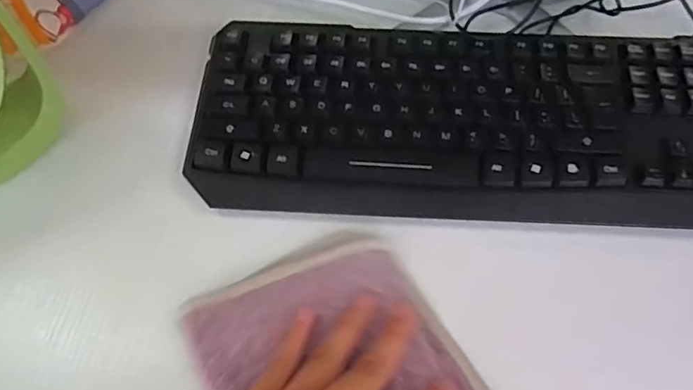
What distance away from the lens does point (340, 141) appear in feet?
1.205

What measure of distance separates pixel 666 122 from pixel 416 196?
0.178m

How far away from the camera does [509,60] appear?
38.7cm

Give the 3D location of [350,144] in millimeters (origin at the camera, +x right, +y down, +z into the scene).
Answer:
(4, -32, 366)

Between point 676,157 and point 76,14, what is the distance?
441mm

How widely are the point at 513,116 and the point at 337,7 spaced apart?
0.614 feet

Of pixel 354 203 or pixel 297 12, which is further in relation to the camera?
pixel 297 12

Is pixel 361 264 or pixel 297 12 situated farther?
pixel 297 12

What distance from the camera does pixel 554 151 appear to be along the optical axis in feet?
1.140

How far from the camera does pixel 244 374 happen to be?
30.7cm

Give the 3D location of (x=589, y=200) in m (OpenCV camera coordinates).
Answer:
(0.158, 0.004, 0.340)

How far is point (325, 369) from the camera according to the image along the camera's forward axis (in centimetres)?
28.7

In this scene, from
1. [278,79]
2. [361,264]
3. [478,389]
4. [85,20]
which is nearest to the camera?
[478,389]

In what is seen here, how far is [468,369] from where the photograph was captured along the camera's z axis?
30.1 centimetres

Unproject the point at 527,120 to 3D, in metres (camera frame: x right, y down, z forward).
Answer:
(0.123, -0.049, 0.361)

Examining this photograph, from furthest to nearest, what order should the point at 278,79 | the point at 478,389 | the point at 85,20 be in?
the point at 85,20, the point at 278,79, the point at 478,389

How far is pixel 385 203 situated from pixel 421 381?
0.115 metres

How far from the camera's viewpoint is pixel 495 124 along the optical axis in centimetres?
36.2

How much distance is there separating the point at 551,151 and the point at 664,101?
9.1 cm

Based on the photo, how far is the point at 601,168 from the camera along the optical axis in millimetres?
341

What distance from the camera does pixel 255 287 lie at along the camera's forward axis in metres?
0.334

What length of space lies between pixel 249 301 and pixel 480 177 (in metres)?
0.165

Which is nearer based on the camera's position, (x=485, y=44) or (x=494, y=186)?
(x=494, y=186)
